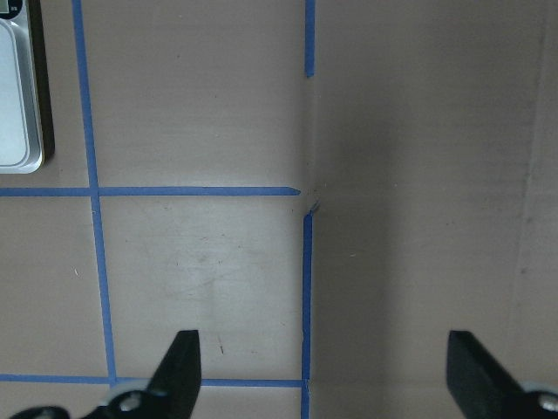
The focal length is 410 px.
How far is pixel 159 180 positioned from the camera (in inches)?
17.61

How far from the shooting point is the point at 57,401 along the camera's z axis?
0.513 metres

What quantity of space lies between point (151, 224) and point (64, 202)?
9.9 cm

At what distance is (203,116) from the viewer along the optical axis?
1.415ft

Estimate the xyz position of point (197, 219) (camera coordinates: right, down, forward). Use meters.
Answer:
(-0.099, 0.013, 0.456)

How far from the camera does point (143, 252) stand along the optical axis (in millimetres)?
466

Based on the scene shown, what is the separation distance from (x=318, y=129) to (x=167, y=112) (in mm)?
161

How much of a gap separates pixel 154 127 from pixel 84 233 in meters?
0.148

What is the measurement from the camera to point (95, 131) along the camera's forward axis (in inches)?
17.21

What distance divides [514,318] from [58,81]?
22.57 inches

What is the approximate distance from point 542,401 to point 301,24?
39.2 cm

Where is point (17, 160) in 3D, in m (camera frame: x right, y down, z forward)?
(-0.271, -0.049, 0.410)

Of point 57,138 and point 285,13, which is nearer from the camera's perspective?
point 285,13

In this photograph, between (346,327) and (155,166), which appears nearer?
(155,166)

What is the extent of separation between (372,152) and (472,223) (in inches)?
5.46

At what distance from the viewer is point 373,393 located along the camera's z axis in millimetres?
497

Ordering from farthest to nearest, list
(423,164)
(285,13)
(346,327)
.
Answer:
1. (346,327)
2. (423,164)
3. (285,13)

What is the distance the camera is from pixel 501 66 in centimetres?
41.5

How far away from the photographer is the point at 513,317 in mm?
478

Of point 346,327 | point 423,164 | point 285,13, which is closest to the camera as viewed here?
point 285,13

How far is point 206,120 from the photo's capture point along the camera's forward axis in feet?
1.418

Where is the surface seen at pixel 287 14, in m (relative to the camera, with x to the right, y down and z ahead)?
(0.001, -0.194, 0.407)

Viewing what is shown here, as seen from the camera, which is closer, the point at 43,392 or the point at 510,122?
the point at 510,122
